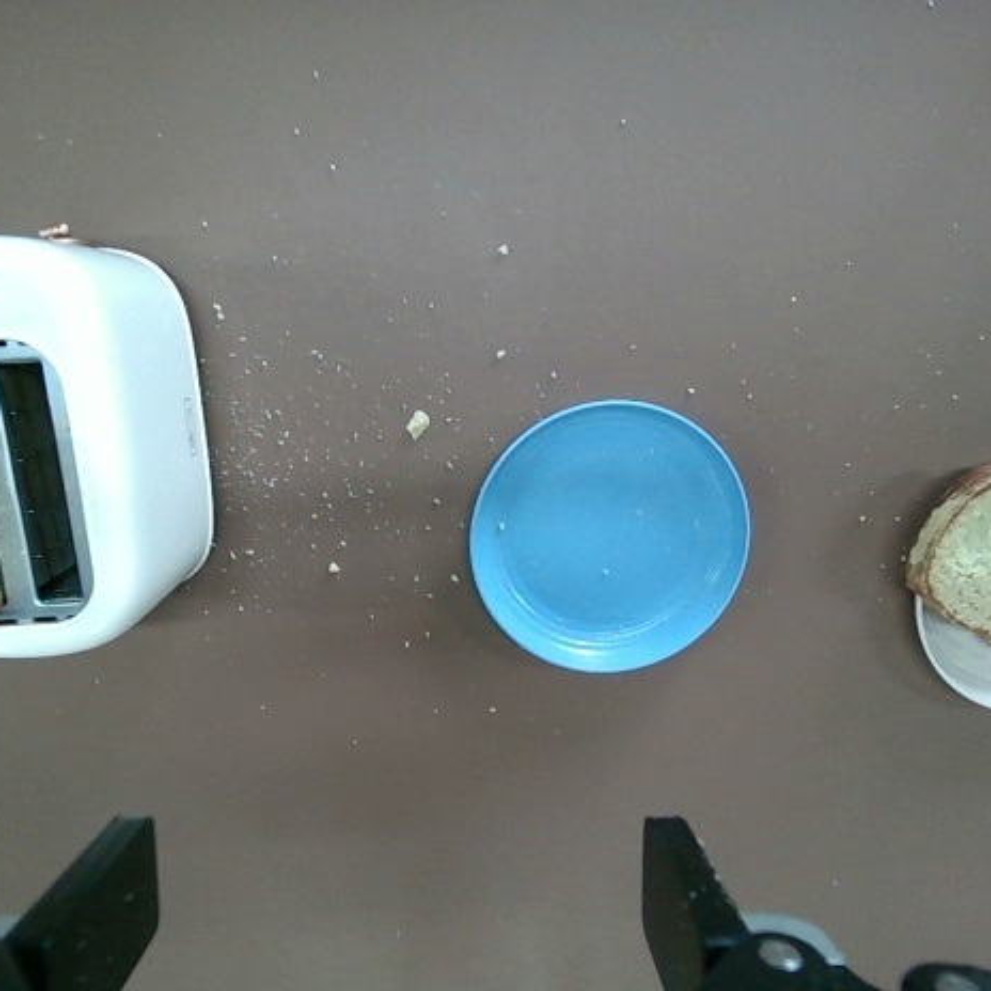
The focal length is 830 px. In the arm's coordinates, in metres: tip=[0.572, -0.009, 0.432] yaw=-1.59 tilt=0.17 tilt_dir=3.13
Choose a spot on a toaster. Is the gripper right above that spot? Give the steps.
Toaster: at (60, 340)
Spot straight below the gripper: (439, 450)
Gap right in the picture ~ -0.184 m
Gap up in the picture ~ 0.088 m
Picture right, in the arm's axes = (cos(yaw), sin(yaw)) = (cos(-1.59), sin(-1.59)) = (-0.019, -1.000)
Picture up, in the arm's axes = (-sin(yaw), cos(yaw)) = (1.000, -0.019)
Move = gap right * picture right + gap up * picture up = -0.184 * (-0.019, -1.000) + 0.088 * (1.000, -0.019) = (0.091, 0.182) m
Target = tip + move = (0.572, -0.009) + (0.091, 0.182) = (0.663, 0.173) m
Length of the move = sqrt(0.091**2 + 0.182**2) = 0.203 m
Lined up (within 0.02 m)? 0.203 >= 0.02, so no
